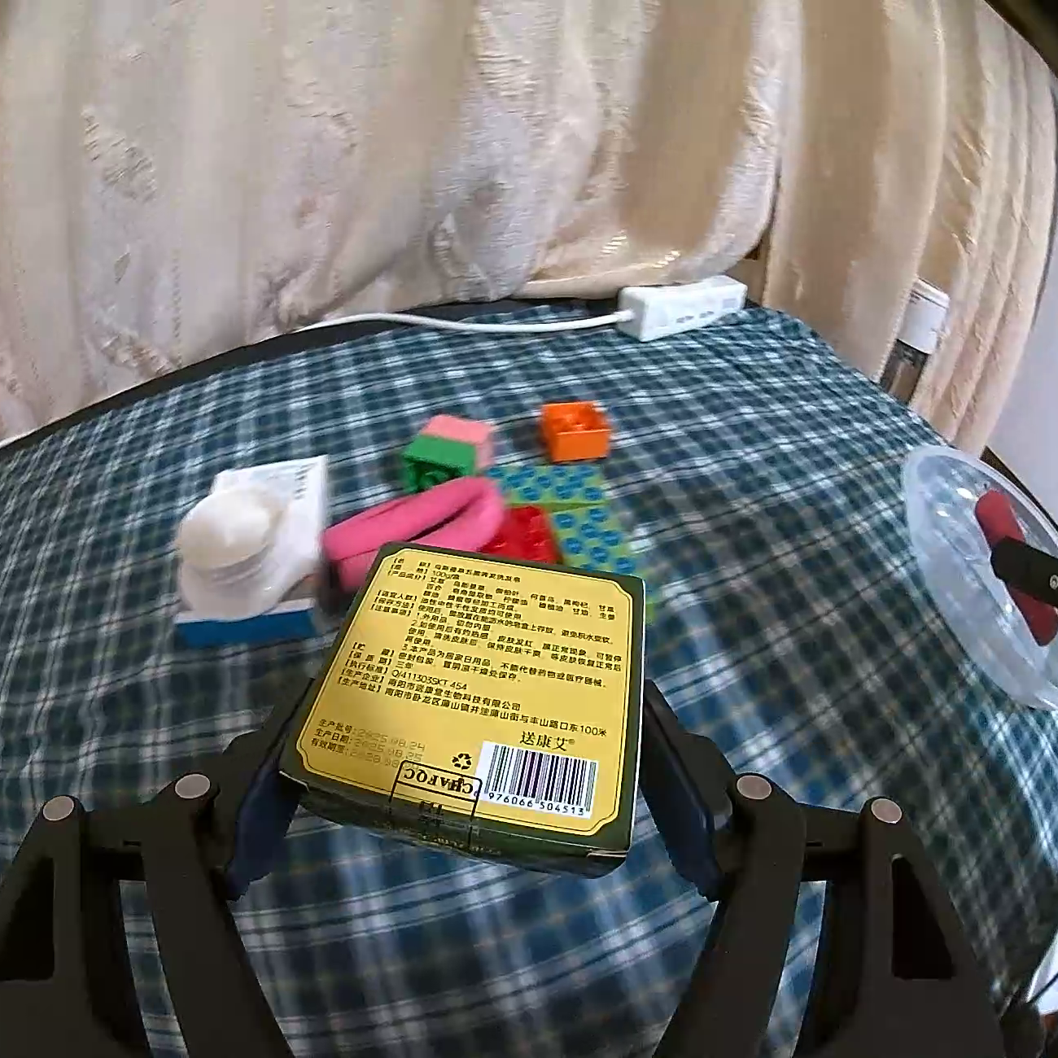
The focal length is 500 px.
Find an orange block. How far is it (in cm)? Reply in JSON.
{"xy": [576, 430], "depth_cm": 26.7}
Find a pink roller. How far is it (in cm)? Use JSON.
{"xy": [421, 522], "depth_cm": 20.5}
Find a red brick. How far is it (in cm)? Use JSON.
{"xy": [531, 534], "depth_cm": 21.3}
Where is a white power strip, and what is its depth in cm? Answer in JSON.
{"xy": [682, 306], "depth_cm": 39.6}
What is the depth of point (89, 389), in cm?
36.7
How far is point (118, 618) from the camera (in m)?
0.207
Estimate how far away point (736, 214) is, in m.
0.314
